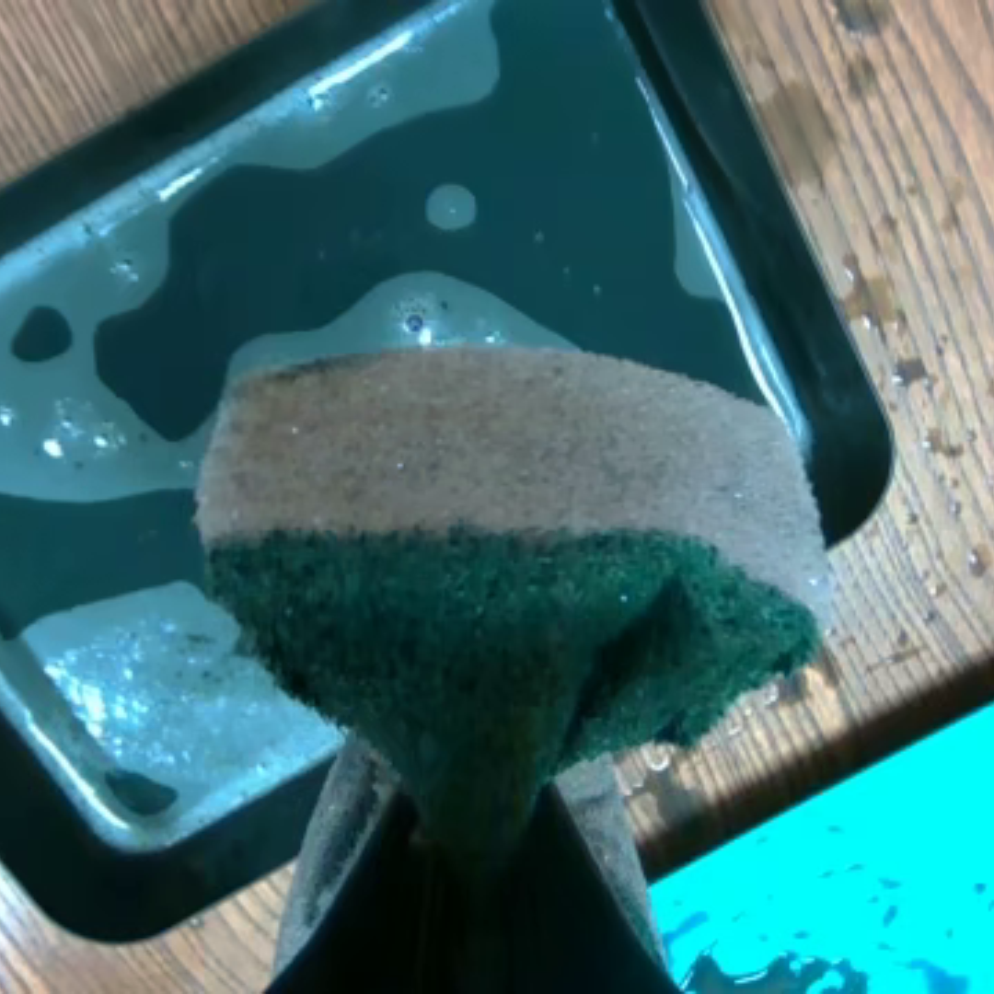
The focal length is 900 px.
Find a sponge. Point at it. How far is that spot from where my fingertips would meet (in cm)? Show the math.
Where the fingertips would meet: pixel (462, 816), depth ≈ 9.5 cm
Sponge: pixel (520, 575), depth ≈ 7.0 cm
Forward = object depth − fingertip depth = 7.0 − 9.5 = -2.5 cm
Right of the fingertips ≈ 0.5 cm
Down from the fingertips ≈ -2.8 cm
Total distance = √(forward² + right² + down²) = √((-2.5)² + 0.5² + (-2.8)²) = 3.8 cm
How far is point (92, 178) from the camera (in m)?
0.231
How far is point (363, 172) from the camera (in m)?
0.247
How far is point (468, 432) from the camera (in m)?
0.074
